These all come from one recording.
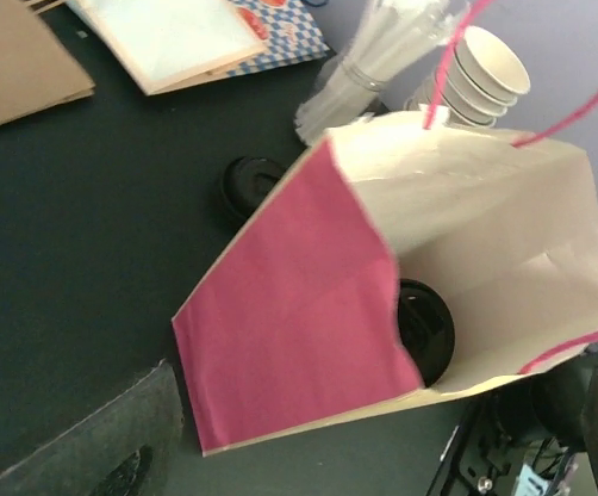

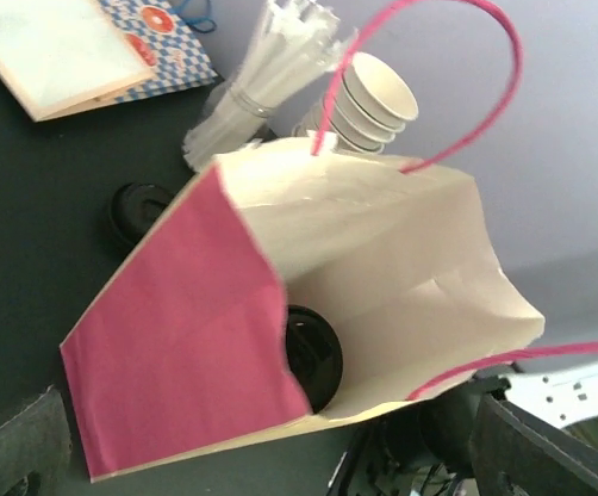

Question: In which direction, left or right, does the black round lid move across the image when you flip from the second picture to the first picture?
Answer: Right.

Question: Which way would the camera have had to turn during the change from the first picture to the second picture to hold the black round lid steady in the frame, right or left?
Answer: Left.

